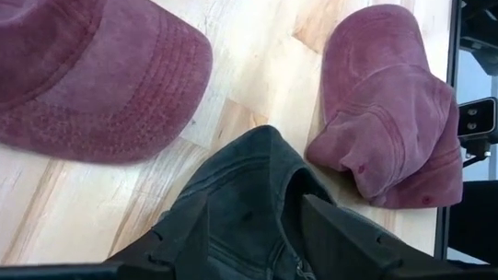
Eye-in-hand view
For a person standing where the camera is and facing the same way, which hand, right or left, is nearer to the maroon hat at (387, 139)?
right
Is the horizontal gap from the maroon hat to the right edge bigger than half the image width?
no
